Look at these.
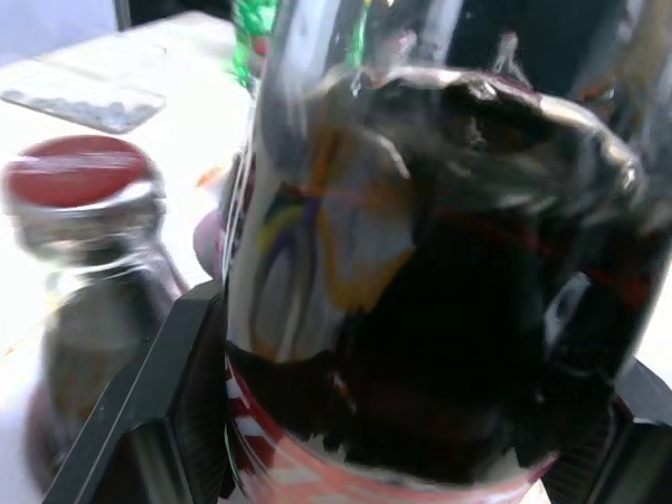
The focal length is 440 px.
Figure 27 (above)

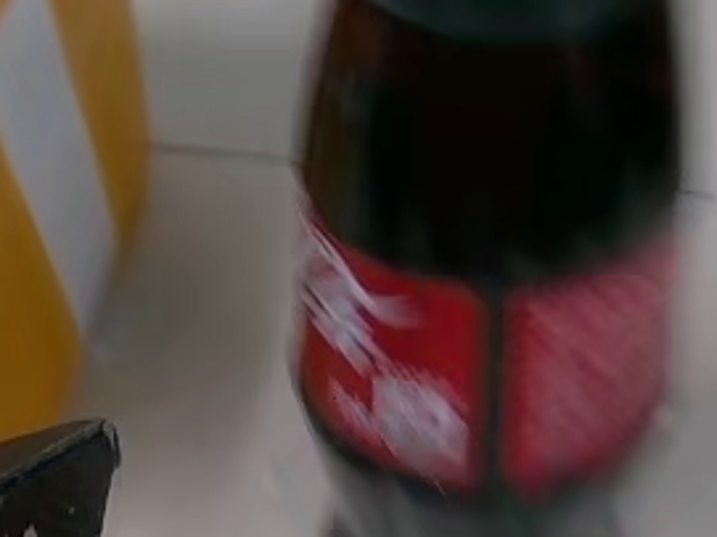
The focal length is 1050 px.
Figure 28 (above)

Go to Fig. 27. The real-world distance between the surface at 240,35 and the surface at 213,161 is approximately 193 mm.
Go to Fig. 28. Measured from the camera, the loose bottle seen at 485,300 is 127 mm away.
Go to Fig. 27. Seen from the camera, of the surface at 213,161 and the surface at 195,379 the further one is the surface at 213,161.
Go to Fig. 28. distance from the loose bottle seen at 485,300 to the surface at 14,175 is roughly 128 mm
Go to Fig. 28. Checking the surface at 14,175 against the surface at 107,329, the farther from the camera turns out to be the surface at 107,329.
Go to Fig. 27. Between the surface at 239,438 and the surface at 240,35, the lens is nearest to the surface at 239,438.
